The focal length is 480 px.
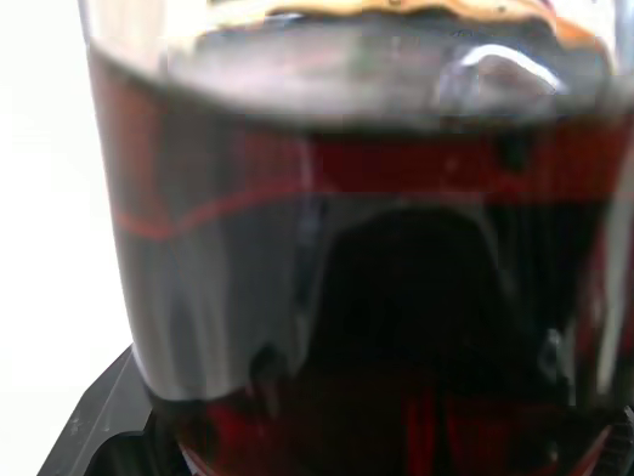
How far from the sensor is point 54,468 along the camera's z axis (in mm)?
57

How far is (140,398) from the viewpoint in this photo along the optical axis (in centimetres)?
6.6

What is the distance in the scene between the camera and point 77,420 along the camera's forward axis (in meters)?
0.06

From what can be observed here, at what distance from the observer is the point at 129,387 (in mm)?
66
